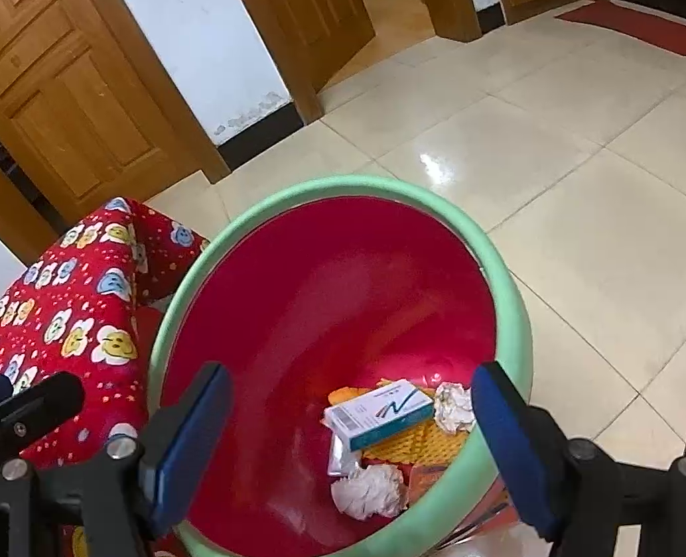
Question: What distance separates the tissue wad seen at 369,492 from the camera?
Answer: It's about 33.6 centimeters away.

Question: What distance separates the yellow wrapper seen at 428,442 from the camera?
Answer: It's about 36.1 centimeters away.

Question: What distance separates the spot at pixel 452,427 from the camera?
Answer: It's about 34.7 centimeters away.

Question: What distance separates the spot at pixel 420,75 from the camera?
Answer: It's about 153.2 centimeters away.

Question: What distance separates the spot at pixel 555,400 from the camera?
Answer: It's about 60.9 centimeters away.

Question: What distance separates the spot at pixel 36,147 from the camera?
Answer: It's about 138.6 centimeters away.

